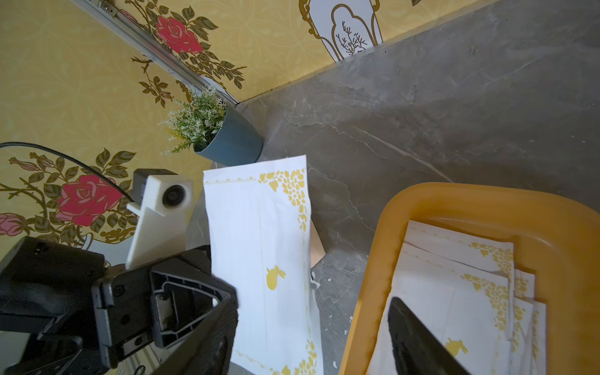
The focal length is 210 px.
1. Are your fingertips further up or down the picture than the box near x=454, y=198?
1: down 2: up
1
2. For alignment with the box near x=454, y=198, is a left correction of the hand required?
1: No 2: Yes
1
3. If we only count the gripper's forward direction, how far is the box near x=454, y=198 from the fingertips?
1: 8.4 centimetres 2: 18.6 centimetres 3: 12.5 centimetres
3
